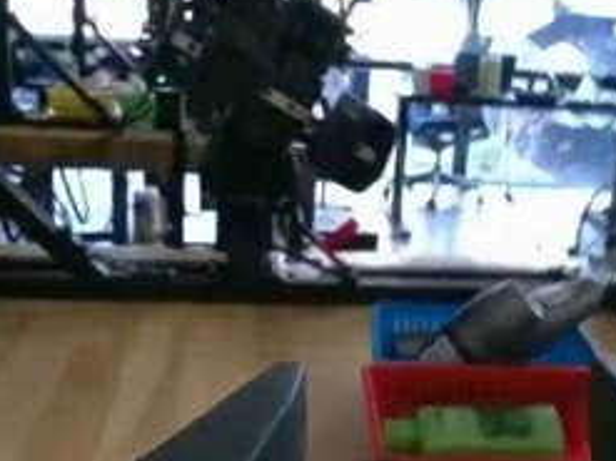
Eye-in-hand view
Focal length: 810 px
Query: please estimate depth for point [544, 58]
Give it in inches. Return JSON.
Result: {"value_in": 139.6}
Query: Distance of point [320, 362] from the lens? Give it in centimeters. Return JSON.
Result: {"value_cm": 63.0}
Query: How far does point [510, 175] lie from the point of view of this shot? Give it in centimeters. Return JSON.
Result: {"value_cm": 358.2}
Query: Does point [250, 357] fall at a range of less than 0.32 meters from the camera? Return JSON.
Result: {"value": false}
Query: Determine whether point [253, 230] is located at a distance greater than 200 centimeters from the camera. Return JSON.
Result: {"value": false}
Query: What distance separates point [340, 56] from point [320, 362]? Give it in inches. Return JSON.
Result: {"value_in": 9.2}
